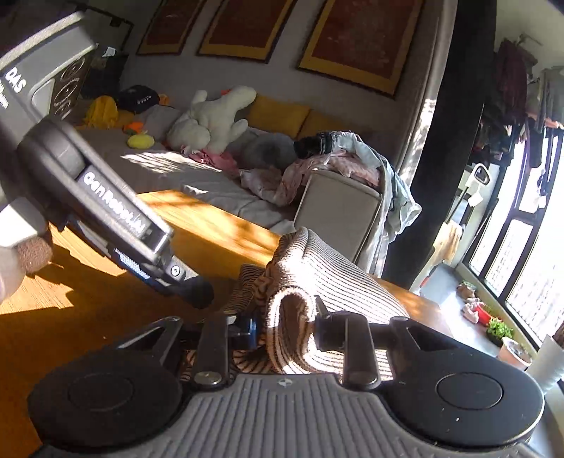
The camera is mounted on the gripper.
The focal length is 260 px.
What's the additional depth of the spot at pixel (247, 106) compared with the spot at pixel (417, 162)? The spot at pixel (247, 106) is farther by 0.465 m.
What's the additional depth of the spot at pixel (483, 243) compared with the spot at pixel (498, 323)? The spot at pixel (483, 243) is farther by 1.321 m.
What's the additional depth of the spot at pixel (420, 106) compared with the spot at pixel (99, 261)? The spot at pixel (420, 106) is farther by 0.760 m.
